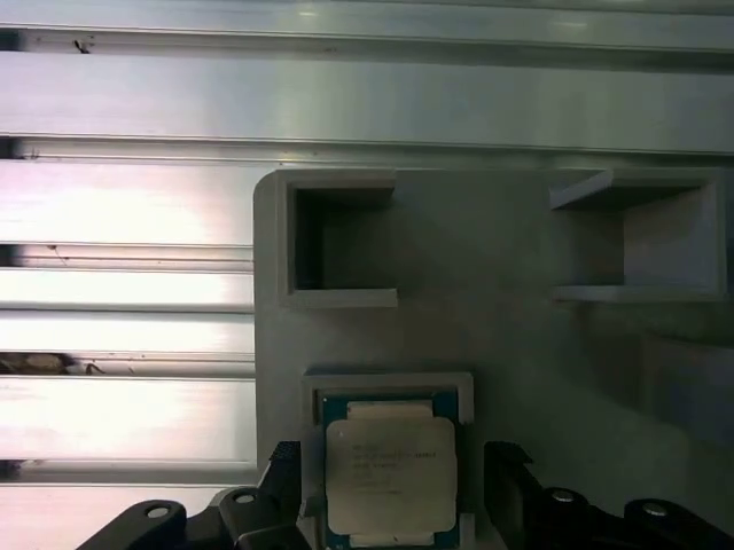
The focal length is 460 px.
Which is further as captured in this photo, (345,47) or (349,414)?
(345,47)

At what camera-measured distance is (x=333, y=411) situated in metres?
0.15

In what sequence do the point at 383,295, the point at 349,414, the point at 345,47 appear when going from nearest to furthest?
the point at 383,295
the point at 349,414
the point at 345,47

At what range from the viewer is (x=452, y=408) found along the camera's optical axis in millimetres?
152

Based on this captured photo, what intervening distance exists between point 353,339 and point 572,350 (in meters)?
0.08

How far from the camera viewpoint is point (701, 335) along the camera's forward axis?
0.17 m

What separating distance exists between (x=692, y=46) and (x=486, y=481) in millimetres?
180

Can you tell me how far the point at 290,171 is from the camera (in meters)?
0.12

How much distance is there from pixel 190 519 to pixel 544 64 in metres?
0.19

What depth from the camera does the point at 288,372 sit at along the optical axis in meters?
0.16

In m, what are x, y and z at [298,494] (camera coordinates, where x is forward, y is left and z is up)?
(0.130, 0.019, -0.061)

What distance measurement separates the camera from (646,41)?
173 mm

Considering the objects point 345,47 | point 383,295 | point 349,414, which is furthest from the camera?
point 345,47

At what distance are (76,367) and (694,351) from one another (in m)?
0.22

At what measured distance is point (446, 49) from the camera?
17.1cm

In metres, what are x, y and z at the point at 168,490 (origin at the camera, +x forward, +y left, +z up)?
(0.167, 0.073, -0.078)

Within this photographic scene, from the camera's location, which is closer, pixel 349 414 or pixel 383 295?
pixel 383 295

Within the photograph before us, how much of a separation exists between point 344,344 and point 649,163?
5.34 inches

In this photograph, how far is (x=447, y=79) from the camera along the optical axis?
0.17 m

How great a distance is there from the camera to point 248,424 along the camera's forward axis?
16.7 cm

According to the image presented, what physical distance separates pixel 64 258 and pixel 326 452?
120 mm

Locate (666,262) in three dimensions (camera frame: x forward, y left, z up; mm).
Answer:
(142, -95, 6)

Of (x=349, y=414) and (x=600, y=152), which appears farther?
(x=600, y=152)
